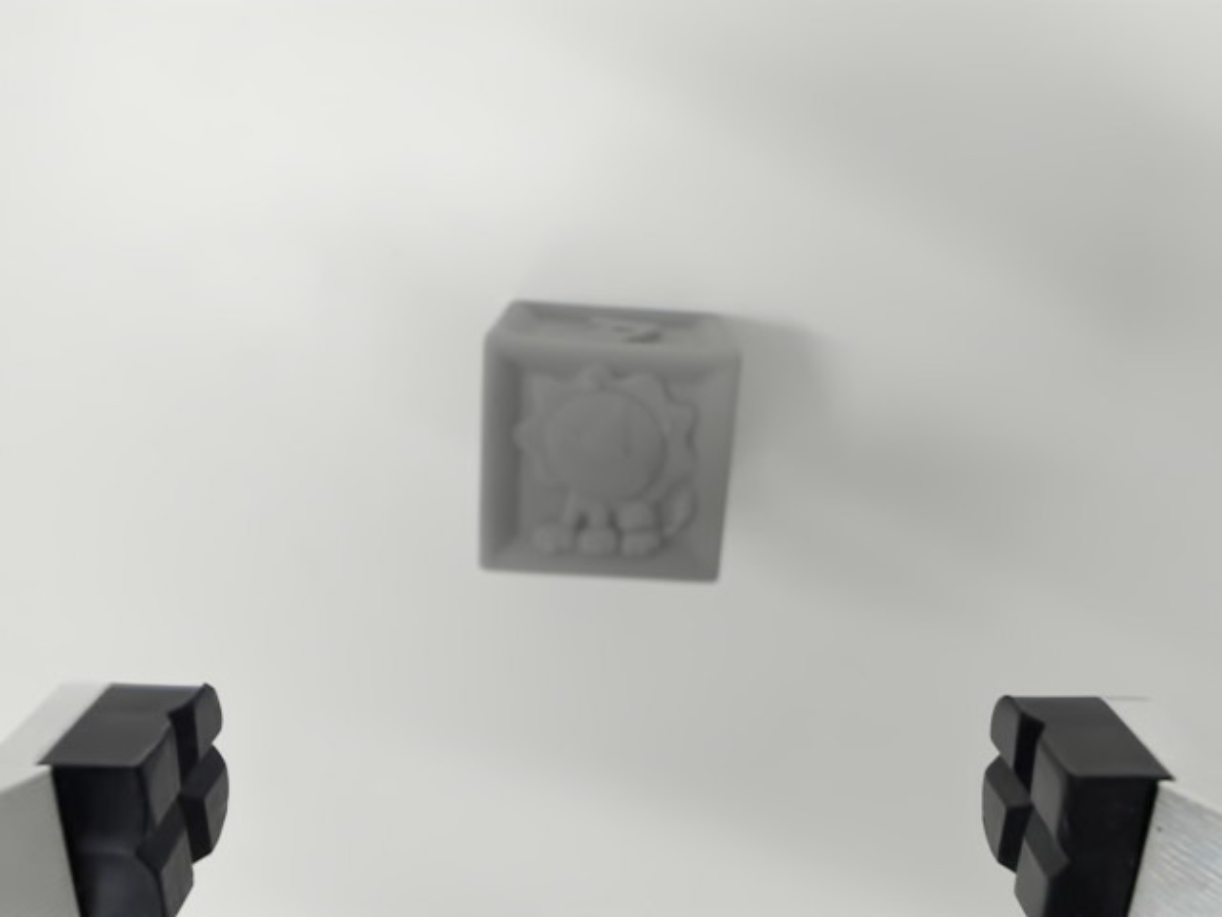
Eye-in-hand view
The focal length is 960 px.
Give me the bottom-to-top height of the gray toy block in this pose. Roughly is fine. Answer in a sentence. I'd say 5 cm.
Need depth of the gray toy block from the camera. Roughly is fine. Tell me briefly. Around 21 cm.
